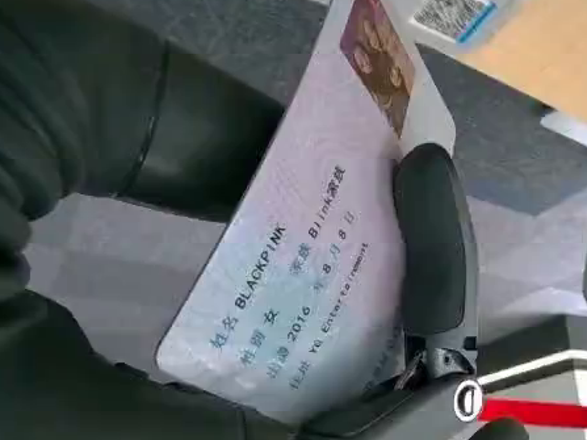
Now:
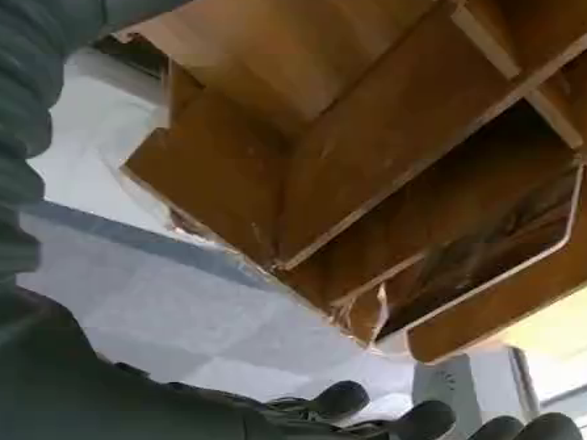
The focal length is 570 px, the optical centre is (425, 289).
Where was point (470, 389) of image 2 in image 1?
out of view
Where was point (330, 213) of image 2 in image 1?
out of view
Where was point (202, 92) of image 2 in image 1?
out of view
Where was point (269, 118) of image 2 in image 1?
out of view
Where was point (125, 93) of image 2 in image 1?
out of view
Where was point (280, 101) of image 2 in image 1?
out of view
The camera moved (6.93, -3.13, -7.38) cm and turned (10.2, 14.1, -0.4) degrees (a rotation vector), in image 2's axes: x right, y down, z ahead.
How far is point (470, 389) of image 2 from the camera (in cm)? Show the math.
Match in image 1: out of view, so can't triangulate
Depth by eye: about 133.2 cm
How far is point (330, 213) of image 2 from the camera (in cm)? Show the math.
Match in image 1: out of view, so can't triangulate
Depth by eye: about 18.5 cm
